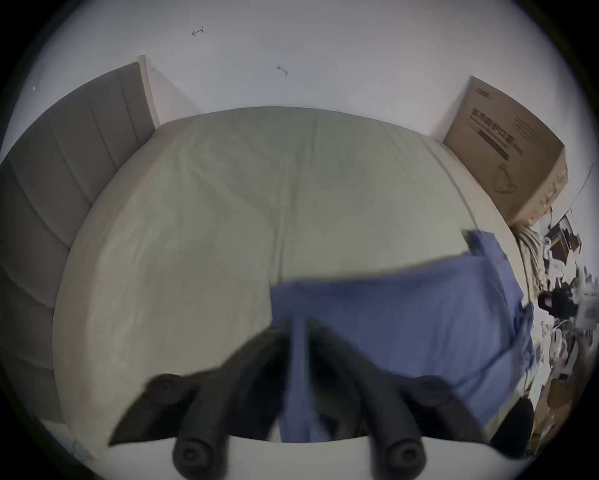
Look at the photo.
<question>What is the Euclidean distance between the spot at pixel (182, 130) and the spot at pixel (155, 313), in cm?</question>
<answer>~61.3 cm</answer>
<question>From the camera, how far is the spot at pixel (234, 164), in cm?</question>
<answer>About 33.5 cm from the camera.</answer>
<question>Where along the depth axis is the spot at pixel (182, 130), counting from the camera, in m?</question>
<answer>Roughly 0.459 m from the viewpoint.</answer>
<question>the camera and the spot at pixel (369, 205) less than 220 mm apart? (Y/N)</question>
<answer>N</answer>
